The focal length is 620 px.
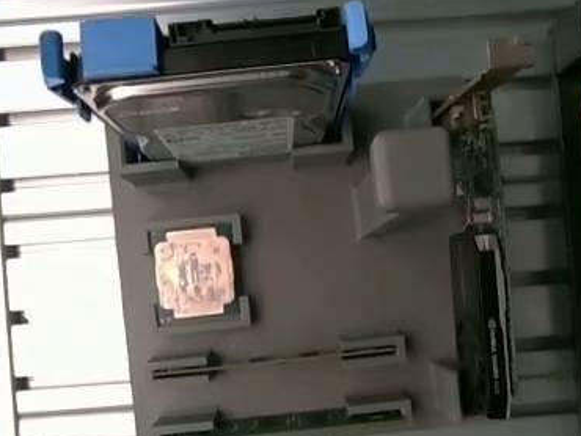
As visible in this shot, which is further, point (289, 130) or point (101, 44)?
point (289, 130)

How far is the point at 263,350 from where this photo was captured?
0.358 meters

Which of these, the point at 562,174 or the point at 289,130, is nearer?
the point at 289,130

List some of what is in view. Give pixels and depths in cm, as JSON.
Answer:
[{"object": "ram", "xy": [277, 419], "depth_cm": 34.7}]

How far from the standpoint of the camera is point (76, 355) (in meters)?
0.366

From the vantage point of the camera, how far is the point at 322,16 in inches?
8.85

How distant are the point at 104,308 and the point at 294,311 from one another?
0.114 m

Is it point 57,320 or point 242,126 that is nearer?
point 242,126

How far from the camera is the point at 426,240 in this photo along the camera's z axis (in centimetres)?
36.5

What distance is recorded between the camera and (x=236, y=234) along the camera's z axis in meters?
0.354

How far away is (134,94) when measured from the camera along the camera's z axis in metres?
0.229

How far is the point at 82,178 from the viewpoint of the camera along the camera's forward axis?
1.238 ft

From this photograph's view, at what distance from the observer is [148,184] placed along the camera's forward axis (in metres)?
0.363

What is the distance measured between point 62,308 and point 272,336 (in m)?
0.128

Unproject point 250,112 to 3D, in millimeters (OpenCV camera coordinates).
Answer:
(-17, -43, 262)

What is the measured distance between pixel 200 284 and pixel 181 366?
1.84 inches

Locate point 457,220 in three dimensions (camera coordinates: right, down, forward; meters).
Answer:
(0.099, 0.002, 0.366)

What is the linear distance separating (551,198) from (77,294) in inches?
11.50
